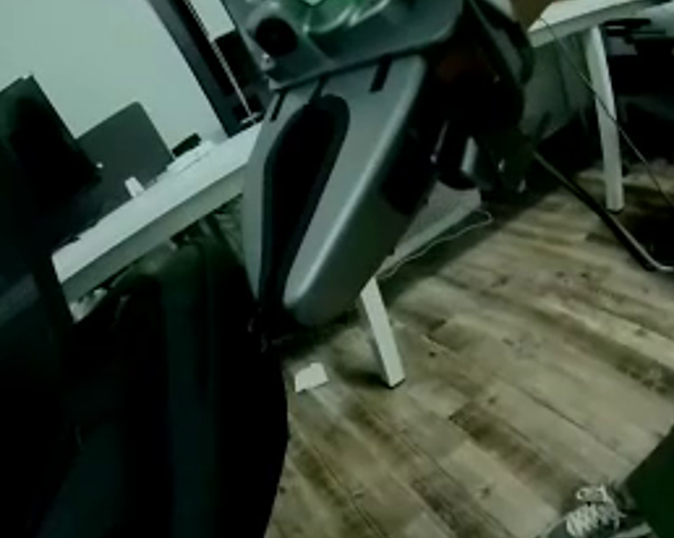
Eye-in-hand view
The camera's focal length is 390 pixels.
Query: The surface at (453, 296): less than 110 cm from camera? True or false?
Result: False.
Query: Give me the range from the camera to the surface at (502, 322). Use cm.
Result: About 132.7 cm.
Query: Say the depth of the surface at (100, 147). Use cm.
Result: About 116.9 cm.
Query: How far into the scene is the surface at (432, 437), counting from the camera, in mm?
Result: About 1023 mm.
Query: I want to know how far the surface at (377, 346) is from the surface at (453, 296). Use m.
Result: About 0.504 m.
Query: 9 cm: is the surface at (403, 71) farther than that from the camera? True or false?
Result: True.
